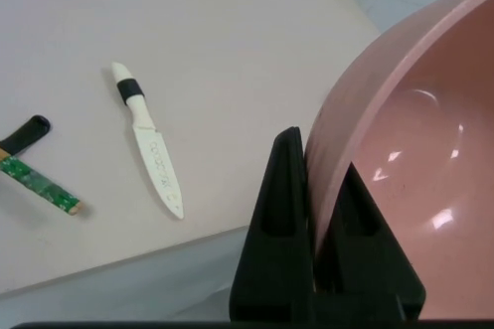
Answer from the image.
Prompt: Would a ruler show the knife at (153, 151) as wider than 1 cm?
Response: Yep

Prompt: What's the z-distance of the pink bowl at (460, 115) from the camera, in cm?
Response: Roughly 15.8 cm.

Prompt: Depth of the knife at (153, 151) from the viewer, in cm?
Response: I'd say 34.1 cm.

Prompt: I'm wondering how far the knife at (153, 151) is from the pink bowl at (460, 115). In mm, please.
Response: The distance is about 290 mm.

